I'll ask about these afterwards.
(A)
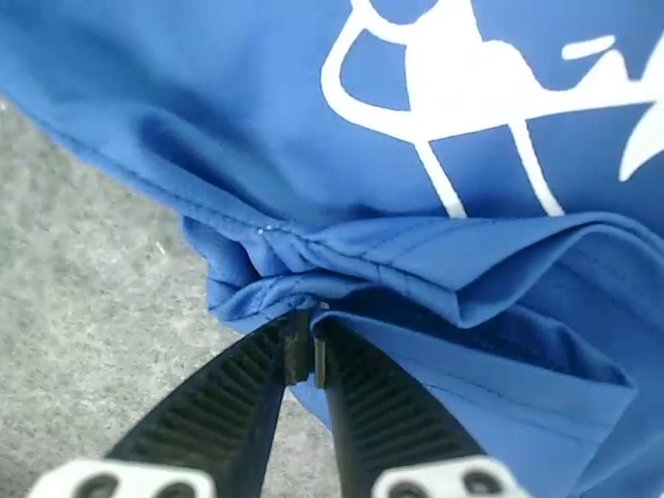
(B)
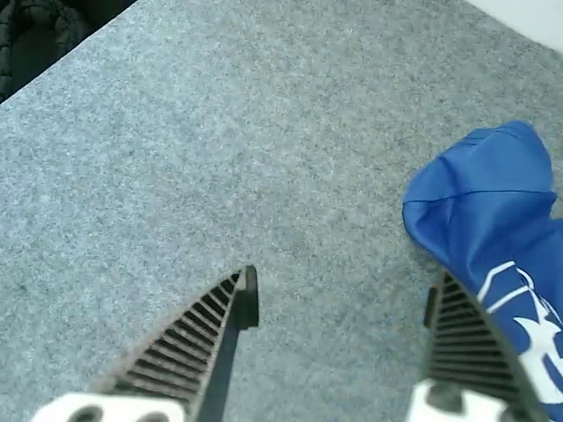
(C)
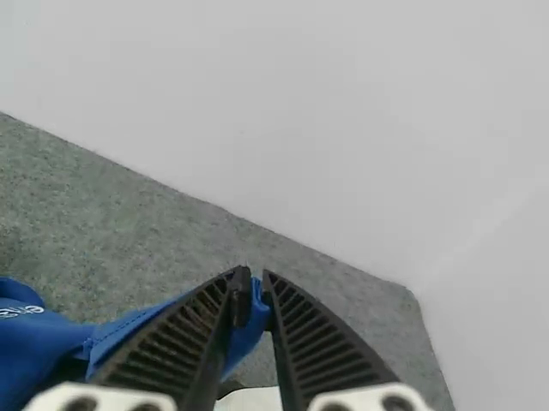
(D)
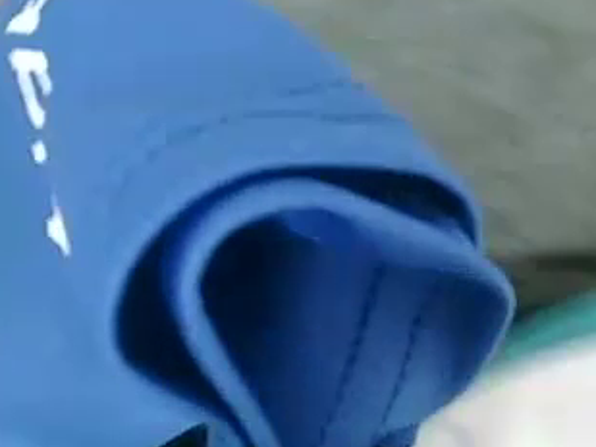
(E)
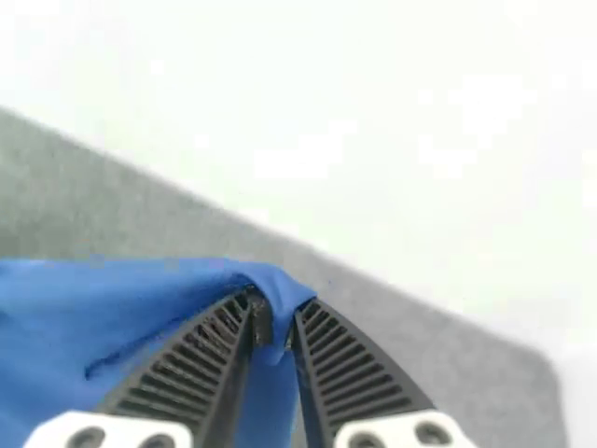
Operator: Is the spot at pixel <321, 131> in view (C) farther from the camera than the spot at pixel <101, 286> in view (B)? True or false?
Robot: true
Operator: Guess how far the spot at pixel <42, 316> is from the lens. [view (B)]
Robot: 32.6 cm
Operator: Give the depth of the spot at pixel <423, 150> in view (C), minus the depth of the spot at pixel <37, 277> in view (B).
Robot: 23.9 cm
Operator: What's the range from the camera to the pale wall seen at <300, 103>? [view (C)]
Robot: 52.1 cm
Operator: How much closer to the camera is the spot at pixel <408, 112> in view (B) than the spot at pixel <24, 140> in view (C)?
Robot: 6.5 cm
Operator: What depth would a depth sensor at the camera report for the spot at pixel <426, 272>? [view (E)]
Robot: 54.9 cm
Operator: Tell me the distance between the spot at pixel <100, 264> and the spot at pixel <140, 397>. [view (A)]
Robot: 5.4 cm
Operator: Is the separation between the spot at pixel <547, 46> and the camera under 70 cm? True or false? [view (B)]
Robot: true
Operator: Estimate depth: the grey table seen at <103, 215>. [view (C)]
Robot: 44.2 cm
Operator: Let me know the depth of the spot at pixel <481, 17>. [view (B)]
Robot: 43.5 cm
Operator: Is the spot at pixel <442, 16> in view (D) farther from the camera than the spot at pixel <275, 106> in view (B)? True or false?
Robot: false
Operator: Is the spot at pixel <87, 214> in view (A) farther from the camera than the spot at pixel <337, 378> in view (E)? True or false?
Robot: true
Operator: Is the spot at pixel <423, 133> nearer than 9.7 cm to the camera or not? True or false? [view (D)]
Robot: false
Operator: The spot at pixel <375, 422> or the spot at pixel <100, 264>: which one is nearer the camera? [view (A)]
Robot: the spot at pixel <375, 422>
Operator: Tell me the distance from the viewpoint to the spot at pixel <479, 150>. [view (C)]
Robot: 58.3 cm
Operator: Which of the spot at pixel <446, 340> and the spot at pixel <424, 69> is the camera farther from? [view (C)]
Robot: the spot at pixel <446, 340>
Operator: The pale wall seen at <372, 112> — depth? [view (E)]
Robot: 40.8 cm
